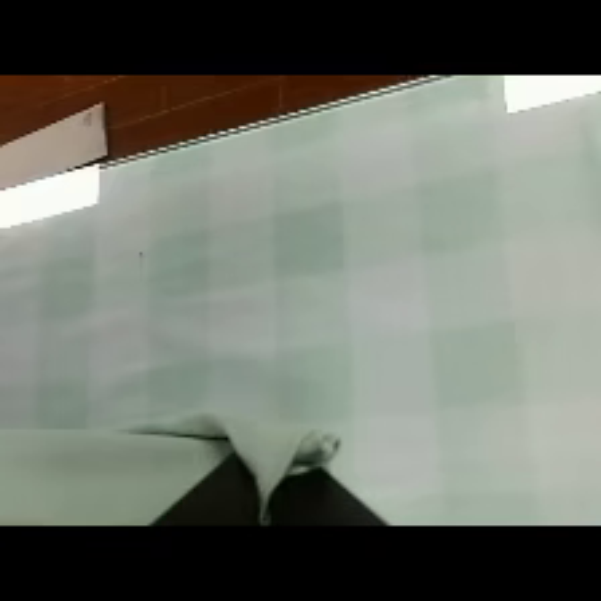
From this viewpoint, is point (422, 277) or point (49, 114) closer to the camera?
point (422, 277)

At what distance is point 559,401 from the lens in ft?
0.901

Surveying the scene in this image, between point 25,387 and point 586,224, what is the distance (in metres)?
0.313

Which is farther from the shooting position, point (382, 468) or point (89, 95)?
point (89, 95)

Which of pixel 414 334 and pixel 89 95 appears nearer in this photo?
pixel 414 334

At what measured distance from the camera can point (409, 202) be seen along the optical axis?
31.8 centimetres

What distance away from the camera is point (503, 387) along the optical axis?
283mm

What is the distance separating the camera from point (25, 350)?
1.225 ft

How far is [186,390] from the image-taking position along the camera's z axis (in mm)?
336

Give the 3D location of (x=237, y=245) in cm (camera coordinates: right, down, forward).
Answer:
(-1.3, -5.0, 34.4)

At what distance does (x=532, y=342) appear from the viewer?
0.283 m

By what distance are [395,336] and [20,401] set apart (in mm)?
222

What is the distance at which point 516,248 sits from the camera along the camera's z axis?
11.66 inches

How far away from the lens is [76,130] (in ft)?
1.342

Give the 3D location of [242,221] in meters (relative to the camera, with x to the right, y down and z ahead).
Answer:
(-0.010, -0.064, 0.347)

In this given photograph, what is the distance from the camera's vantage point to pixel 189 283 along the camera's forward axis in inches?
13.80

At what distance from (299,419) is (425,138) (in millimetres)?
162

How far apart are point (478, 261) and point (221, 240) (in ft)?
0.454

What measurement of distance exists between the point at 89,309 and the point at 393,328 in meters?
0.178

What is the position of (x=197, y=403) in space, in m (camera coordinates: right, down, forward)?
(-0.034, 0.038, 0.333)
